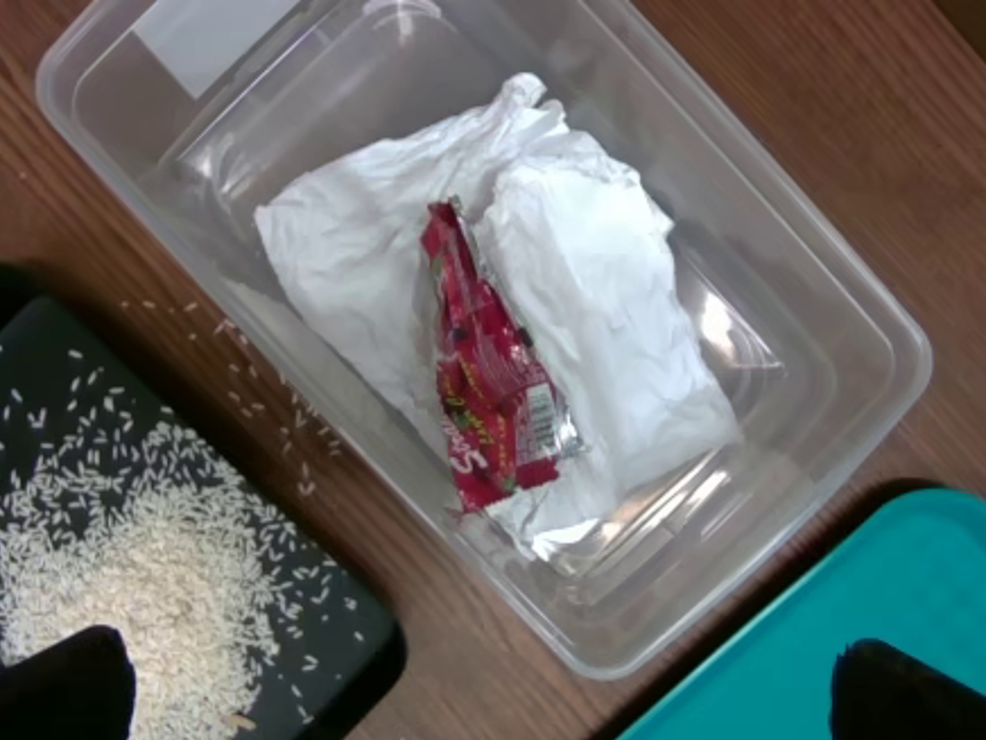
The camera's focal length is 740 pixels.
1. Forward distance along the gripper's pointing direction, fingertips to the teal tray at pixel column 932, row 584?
About 23.3 cm.
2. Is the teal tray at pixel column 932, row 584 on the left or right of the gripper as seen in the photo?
Right, as far as I can tell.
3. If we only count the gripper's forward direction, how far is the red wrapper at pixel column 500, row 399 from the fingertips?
Roughly 22.2 cm ahead of the tips.
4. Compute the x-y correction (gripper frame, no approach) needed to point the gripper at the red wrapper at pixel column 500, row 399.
You'd move 0.6 cm right and 6.6 cm down.
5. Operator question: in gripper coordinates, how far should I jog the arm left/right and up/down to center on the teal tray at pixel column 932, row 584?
The gripper should go 23.4 cm right and 17.9 cm down.
